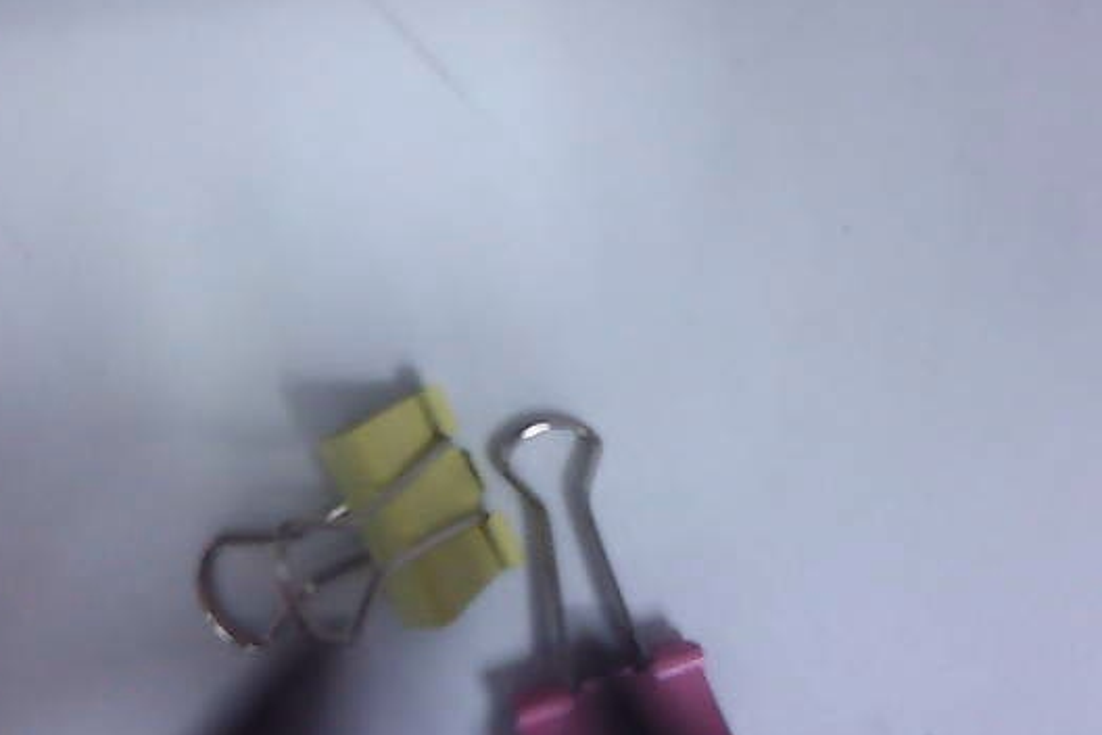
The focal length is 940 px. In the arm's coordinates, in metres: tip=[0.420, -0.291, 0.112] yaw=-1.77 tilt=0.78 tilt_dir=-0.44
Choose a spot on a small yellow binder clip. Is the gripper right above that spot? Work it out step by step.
Small yellow binder clip: at (414, 489)
Where the gripper would land: (437, 616)
Gap right in the image ≈ -0.004 m
Gap up in the image ≈ 0.015 m
Image right, in the arm's axes = (cos(yaw), sin(yaw)) = (cos(-1.77), sin(-1.77)) = (-0.198, -0.980)
Image up, in the arm's axes = (-sin(yaw), cos(yaw)) = (0.980, -0.198)
Move = gap right * image right + gap up * image up = -0.004 * (-0.198, -0.980) + 0.015 * (0.980, -0.198) = (0.015, 0.001) m
New position = tip + move = (0.420, -0.291) + (0.015, 0.001) = (0.435, -0.290) m
Length of the move = sqrt(0.015^2 + 0.001^2) = 0.015 m
Lined up (within 0.02 m)? 0.015 < 0.02, so yes
